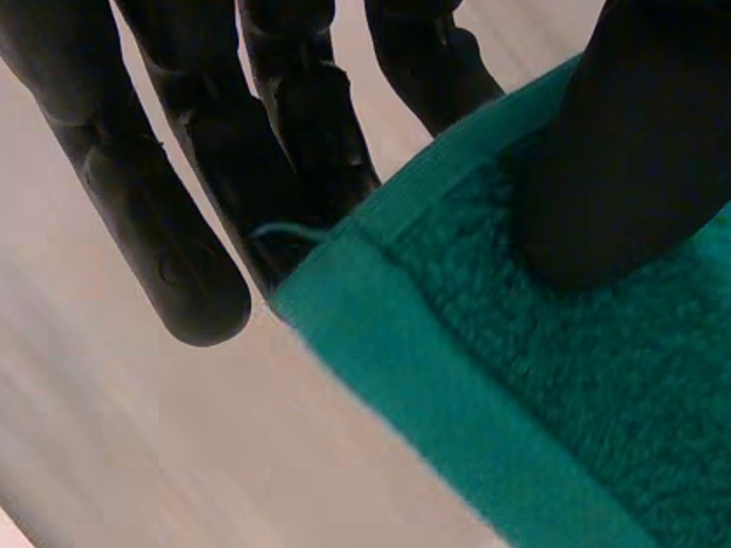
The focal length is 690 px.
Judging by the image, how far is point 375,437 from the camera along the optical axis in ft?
1.96

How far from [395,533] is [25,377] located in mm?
342

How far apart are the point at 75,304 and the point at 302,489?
0.25 meters

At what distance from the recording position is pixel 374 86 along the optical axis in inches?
22.81

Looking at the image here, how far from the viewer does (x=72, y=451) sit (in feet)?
1.87

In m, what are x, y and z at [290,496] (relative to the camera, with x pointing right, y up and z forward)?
(-0.066, -0.196, 0.589)

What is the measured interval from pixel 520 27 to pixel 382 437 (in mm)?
370

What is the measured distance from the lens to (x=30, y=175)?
1.827ft

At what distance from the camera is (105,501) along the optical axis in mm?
574

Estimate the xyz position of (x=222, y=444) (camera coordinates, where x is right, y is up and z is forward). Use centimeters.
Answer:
(-12.3, -14.7, 58.1)

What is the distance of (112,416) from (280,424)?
0.459ft

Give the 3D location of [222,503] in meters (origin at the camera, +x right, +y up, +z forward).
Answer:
(-0.124, -0.200, 0.583)

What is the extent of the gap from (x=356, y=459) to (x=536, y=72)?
0.37 m

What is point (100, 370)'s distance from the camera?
56.9 cm

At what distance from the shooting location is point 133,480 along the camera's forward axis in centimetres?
57.5

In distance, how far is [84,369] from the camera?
56.8 centimetres

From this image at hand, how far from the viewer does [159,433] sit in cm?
57.6
